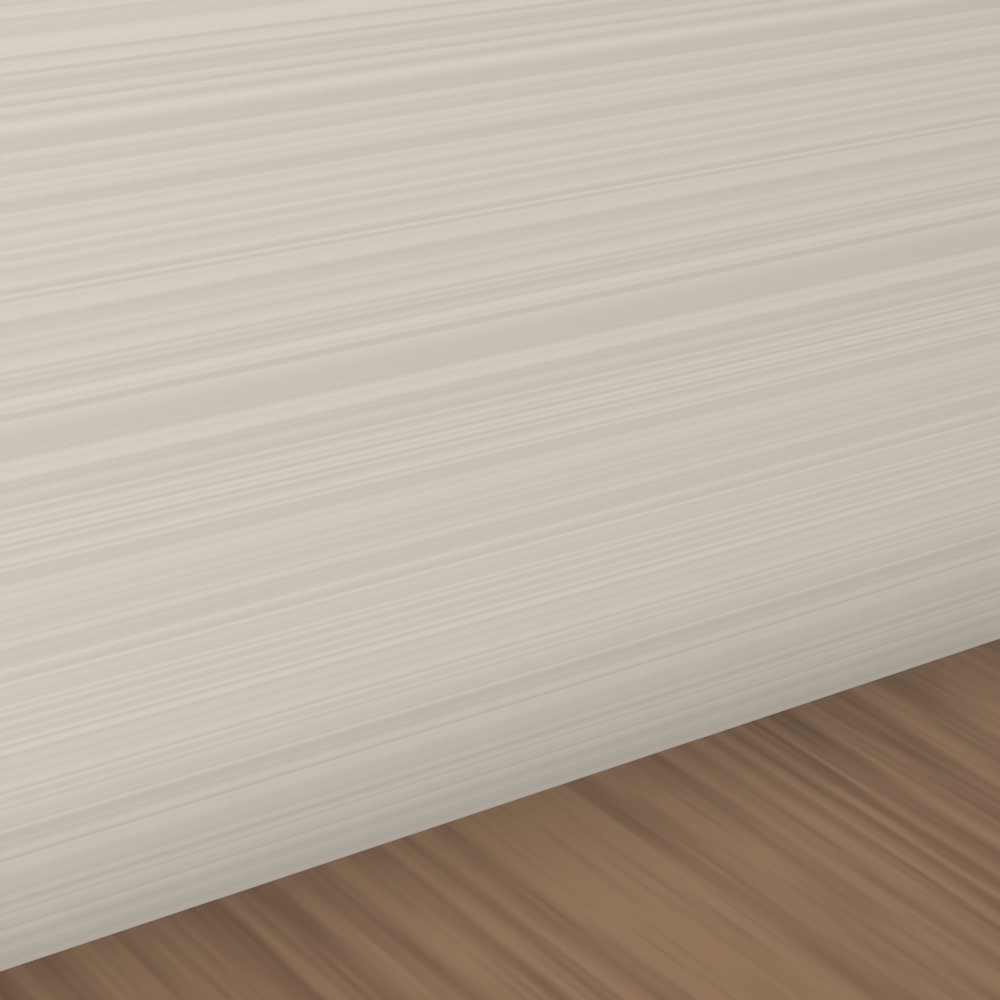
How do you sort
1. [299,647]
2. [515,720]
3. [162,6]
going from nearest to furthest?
[162,6]
[299,647]
[515,720]

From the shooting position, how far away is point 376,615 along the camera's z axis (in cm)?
47.2

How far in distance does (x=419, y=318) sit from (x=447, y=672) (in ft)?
0.21

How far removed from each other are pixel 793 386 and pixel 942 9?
2.79 inches

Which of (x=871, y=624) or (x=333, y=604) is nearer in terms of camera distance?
(x=333, y=604)

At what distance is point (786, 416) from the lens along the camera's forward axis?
1.700 ft

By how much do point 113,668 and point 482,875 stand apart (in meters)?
0.08

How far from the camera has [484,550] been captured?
48.2cm

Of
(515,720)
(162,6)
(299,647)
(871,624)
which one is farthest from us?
(871,624)

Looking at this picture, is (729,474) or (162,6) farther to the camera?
(729,474)

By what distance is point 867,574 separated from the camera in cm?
54.6

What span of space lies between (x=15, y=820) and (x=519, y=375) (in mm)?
109

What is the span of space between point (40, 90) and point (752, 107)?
5.40 inches

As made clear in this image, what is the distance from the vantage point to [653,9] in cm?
46.8

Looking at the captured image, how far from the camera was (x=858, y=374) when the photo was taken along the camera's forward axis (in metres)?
0.53

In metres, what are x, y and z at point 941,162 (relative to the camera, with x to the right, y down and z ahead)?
(0.079, -0.061, 0.523)

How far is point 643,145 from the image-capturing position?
0.48 metres

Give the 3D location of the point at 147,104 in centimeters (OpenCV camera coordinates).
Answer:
(-5.0, -5.6, 41.4)

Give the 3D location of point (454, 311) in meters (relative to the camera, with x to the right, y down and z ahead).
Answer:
(-0.007, -0.030, 0.462)

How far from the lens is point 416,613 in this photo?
0.48m

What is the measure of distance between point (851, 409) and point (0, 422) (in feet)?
0.58

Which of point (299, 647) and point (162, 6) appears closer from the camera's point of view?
point (162, 6)

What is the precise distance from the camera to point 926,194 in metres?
0.52
